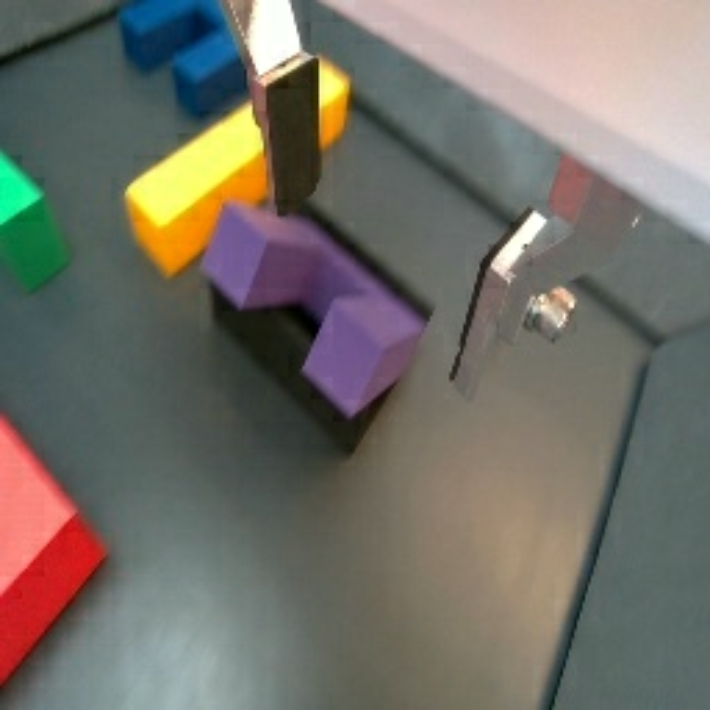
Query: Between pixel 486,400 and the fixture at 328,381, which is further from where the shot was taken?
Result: pixel 486,400
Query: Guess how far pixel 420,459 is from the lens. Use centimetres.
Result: 28 cm
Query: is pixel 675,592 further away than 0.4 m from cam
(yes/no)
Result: no
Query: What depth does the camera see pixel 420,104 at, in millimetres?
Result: 409 mm
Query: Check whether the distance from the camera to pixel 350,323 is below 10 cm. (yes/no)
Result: no
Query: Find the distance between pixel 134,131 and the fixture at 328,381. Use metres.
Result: 0.28 m
